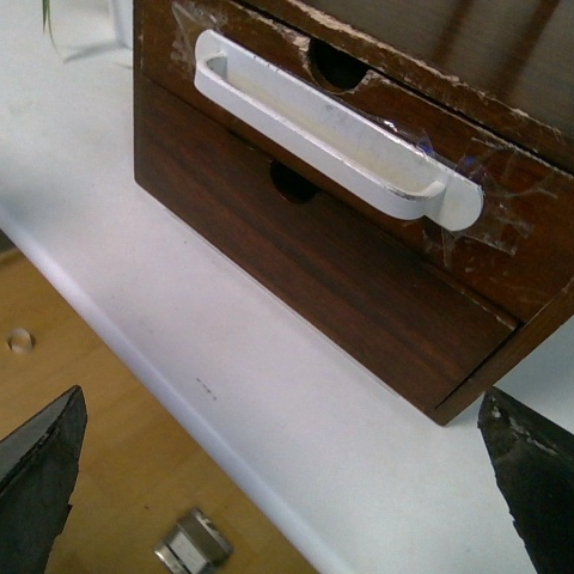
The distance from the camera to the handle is 10.7 inches.
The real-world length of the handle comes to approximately 7.3 inches.
